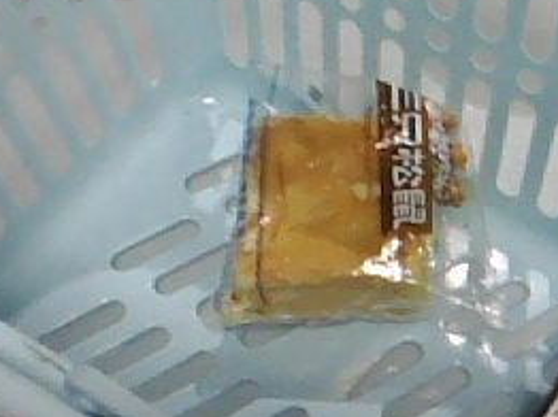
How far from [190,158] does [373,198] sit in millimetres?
103

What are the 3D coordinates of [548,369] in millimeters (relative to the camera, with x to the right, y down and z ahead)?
(104, 62, 394)

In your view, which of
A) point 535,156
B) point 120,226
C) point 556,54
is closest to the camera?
point 556,54

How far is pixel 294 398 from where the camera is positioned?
0.398 metres

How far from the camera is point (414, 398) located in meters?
0.393

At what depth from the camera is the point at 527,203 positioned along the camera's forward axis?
0.410 m

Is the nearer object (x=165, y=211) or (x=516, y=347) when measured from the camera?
(x=516, y=347)

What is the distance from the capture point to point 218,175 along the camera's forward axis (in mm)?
461

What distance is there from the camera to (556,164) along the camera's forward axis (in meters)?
0.390

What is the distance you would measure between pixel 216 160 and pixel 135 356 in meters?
0.098

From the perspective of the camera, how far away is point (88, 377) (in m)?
0.215

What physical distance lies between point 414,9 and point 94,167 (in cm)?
15.6

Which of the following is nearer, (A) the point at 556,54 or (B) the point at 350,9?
(A) the point at 556,54

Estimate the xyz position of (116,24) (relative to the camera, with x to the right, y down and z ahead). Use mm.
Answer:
(-62, -71, 428)

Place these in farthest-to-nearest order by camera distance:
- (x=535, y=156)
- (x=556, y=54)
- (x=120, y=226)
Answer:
(x=120, y=226)
(x=535, y=156)
(x=556, y=54)

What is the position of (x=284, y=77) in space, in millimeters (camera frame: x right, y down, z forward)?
(3, -55, 453)

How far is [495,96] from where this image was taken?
0.380 metres

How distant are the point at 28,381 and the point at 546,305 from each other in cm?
25.1

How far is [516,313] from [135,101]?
0.182 meters

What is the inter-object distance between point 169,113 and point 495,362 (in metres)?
0.181

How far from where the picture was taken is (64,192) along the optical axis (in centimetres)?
44.5

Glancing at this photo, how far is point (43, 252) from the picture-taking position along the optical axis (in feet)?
1.445

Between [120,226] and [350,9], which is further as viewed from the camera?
[120,226]
